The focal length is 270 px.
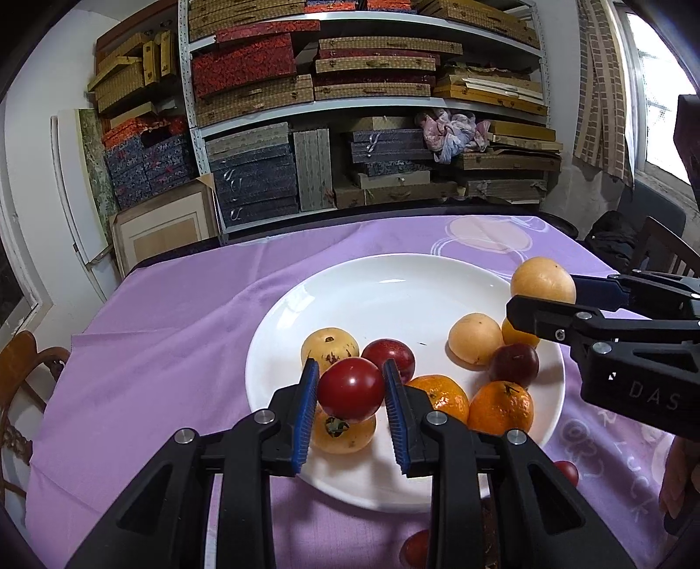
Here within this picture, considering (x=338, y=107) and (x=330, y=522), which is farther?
(x=338, y=107)

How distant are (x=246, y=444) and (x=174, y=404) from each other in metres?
0.197

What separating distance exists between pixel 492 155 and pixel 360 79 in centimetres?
70.6

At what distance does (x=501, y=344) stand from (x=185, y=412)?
273 millimetres

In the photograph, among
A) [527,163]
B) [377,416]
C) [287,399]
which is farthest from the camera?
[527,163]

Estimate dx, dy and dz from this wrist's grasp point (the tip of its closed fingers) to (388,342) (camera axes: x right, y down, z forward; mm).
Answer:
(26, -4, 54)

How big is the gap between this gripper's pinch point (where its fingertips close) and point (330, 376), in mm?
24

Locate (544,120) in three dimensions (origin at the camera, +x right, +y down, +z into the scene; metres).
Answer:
(1.126, -1.034, 0.995)

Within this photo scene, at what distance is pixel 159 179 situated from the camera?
3.280ft

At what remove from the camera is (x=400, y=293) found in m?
0.284

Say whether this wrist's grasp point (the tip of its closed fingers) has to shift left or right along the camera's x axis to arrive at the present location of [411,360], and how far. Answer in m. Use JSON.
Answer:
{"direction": "right", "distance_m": 0.041}

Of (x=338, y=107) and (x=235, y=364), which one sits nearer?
(x=235, y=364)

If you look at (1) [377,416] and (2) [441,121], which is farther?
(2) [441,121]

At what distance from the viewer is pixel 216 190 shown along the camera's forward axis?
1078 millimetres

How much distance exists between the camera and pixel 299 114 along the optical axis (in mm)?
1018

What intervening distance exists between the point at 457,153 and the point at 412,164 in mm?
226

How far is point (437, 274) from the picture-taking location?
0.282m

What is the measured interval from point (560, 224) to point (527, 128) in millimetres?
559

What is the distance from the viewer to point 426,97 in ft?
3.111

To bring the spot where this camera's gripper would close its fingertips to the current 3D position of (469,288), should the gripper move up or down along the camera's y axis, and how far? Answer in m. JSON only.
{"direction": "up", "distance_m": 0.045}

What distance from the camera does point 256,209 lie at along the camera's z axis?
46.18 inches

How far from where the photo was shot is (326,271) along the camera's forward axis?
0.282 m

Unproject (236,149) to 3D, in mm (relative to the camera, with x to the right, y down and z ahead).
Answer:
(-516, -669, 997)

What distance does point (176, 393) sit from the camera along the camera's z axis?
205 mm

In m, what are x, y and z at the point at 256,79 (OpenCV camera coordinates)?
(-0.371, -0.852, 0.746)

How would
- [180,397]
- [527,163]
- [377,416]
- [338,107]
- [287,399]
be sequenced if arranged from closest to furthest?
[287,399] < [377,416] < [180,397] < [338,107] < [527,163]

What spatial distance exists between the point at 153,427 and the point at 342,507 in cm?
17.8
